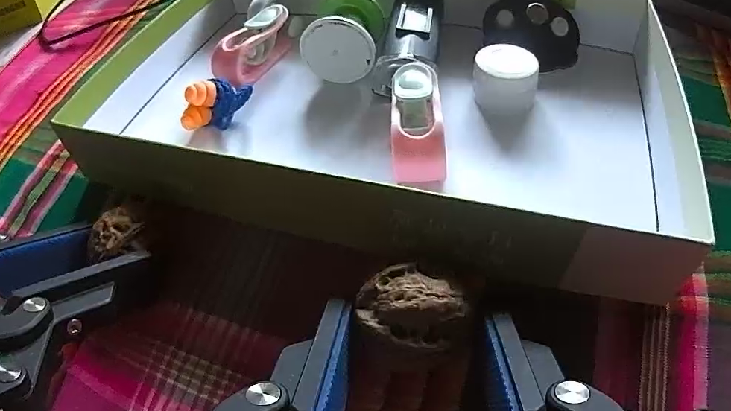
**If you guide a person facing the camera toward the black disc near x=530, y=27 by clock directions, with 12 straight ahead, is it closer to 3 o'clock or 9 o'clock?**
9 o'clock

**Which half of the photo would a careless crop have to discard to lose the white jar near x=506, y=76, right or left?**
Right

